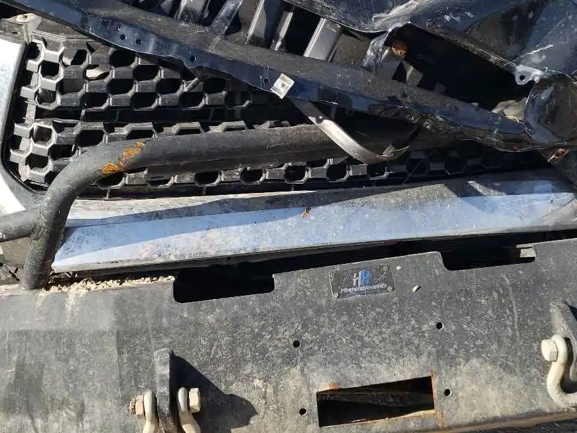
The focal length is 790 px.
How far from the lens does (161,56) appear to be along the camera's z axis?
65.2 inches

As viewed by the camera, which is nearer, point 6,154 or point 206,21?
point 206,21

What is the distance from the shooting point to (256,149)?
1747mm

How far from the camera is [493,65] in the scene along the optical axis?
1.77 m

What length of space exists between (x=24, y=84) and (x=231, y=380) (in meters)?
0.88

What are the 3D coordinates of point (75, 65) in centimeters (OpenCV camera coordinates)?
(-50, -36, 189)

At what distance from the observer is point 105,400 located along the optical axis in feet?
6.18

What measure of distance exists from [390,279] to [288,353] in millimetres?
294

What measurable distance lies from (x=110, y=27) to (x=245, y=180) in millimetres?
524

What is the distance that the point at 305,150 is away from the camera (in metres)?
1.80

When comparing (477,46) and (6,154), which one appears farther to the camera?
(6,154)

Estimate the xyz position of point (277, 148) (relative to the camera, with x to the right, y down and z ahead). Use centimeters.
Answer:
(-2, -15, 177)

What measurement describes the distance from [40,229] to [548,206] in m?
1.20

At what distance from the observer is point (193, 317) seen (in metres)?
1.87

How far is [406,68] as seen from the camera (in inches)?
67.7

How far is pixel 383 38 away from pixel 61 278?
1.04 m

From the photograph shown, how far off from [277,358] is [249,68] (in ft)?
2.21

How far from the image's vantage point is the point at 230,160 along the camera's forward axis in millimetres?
1749

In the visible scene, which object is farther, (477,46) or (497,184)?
(497,184)

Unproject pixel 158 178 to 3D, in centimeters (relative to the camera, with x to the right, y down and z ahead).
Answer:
(-32, -10, 200)

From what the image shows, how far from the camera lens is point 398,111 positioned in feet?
5.42
